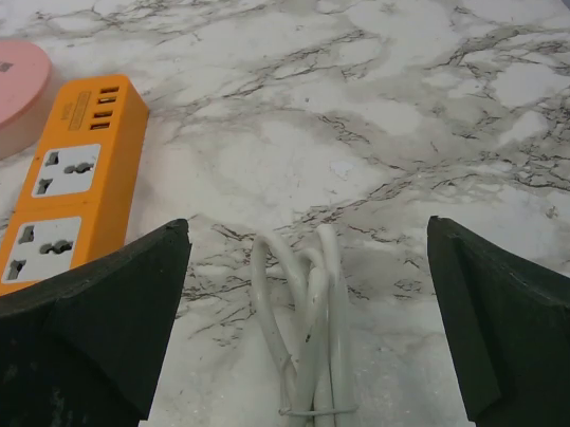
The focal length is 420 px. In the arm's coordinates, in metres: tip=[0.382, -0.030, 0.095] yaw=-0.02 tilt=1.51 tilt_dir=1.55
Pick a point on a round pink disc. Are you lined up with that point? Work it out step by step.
Round pink disc: pixel (5, 94)
Where the gripper would land if lowered vertically: (316, 264)
Offset right in the picture ~ -0.218 m
Offset up in the picture ~ 0.143 m
Picture right, in the arm's axes = (cos(yaw), sin(yaw)) = (cos(-0.02), sin(-0.02)) = (1.000, -0.020)
Picture up, in the arm's axes = (-sin(yaw), cos(yaw)) = (0.020, 1.000)
Move = offset right * picture right + offset up * picture up = -0.218 * (1.000, -0.020) + 0.143 * (0.020, 1.000) = (-0.215, 0.147) m
Target = tip + move = (0.382, -0.030) + (-0.215, 0.147) = (0.167, 0.117) m
Length of the move = sqrt((-0.215)**2 + 0.147**2) = 0.260 m
Lined up (within 0.02 m)? 0.260 >= 0.02, so no
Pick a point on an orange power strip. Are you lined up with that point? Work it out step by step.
Orange power strip: pixel (74, 184)
Where the gripper would land if lowered vertically: (316, 264)
Offset right in the picture ~ -0.138 m
Offset up in the picture ~ 0.062 m
Picture right, in the arm's axes = (cos(yaw), sin(yaw)) = (cos(-0.02), sin(-0.02)) = (1.000, -0.020)
Picture up, in the arm's axes = (-sin(yaw), cos(yaw)) = (0.020, 1.000)
Move = offset right * picture right + offset up * picture up = -0.138 * (1.000, -0.020) + 0.062 * (0.020, 1.000) = (-0.137, 0.065) m
Target = tip + move = (0.382, -0.030) + (-0.137, 0.065) = (0.245, 0.035) m
Length of the move = sqrt((-0.137)**2 + 0.065**2) = 0.152 m
Lined up (within 0.02 m)? 0.152 >= 0.02, so no
